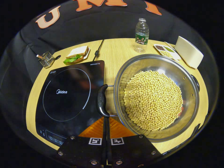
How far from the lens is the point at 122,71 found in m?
0.186

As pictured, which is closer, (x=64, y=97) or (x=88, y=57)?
(x=64, y=97)

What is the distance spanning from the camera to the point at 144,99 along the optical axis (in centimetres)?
19.5

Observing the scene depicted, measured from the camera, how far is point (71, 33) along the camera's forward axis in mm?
422

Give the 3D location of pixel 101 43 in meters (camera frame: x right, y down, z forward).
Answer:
(-0.063, -0.307, 0.421)

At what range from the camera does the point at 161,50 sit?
318 millimetres

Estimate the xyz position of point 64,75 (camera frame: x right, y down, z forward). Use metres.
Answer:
(-0.165, -0.037, 0.224)

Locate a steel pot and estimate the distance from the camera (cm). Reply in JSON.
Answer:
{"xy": [140, 64], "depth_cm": 22.2}

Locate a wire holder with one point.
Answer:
(45, 58)

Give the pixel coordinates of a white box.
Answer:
(188, 52)

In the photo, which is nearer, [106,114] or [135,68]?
[106,114]

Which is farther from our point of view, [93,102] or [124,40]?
[124,40]

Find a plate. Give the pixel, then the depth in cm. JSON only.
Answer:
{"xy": [86, 55], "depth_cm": 34.4}

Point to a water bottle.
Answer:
[141, 35]

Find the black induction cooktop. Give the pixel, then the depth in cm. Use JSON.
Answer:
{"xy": [67, 93], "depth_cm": 18.4}

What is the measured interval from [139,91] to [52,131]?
0.981 feet

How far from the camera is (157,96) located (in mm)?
197

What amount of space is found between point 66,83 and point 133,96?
210 millimetres

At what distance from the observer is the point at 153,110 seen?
175 millimetres

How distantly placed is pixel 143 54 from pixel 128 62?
71mm

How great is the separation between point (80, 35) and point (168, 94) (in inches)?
28.14

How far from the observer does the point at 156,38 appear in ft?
1.491

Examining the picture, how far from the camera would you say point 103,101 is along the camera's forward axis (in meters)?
0.144
